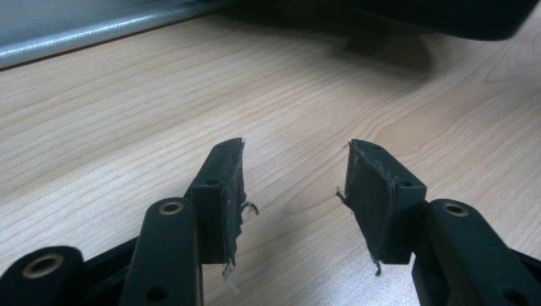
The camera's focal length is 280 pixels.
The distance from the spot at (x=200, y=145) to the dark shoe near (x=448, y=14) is 154 millimeters.
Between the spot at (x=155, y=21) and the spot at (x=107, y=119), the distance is 83 millimeters.
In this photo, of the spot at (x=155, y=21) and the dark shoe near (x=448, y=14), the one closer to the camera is the dark shoe near (x=448, y=14).
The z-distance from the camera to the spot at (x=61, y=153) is 139 millimeters.
